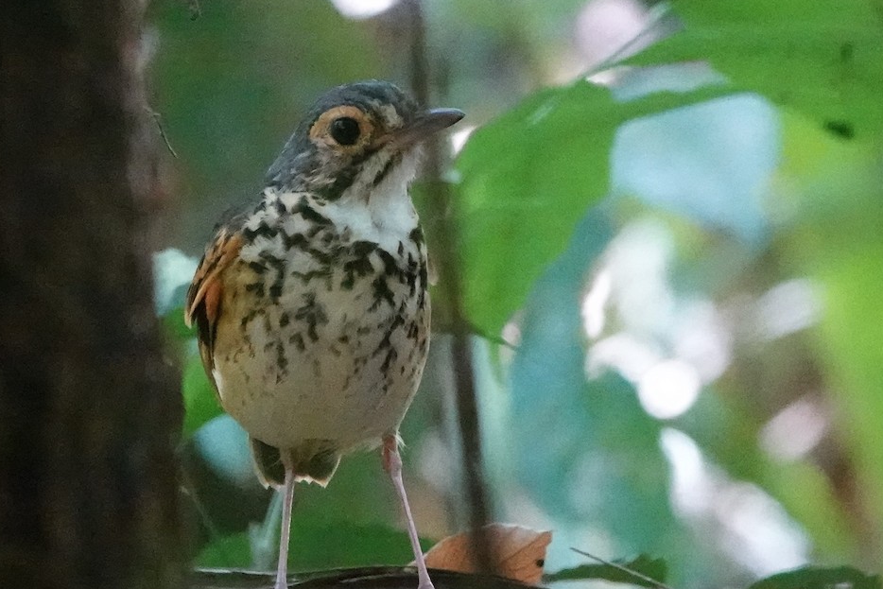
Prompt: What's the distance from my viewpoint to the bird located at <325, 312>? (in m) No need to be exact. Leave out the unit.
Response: 0.44

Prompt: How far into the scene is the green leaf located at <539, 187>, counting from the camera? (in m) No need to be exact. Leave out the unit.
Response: 0.45

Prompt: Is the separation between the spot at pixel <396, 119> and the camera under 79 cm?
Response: Yep

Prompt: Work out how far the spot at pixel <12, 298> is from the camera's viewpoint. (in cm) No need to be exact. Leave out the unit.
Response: 25

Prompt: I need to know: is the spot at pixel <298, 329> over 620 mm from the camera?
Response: Nope

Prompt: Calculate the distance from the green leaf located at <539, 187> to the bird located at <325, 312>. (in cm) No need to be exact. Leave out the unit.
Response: 6

